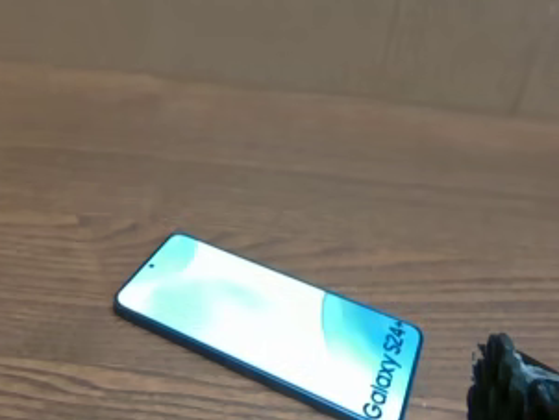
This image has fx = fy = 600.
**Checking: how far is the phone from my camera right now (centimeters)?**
31.9 cm

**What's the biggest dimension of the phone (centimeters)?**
15.7 cm

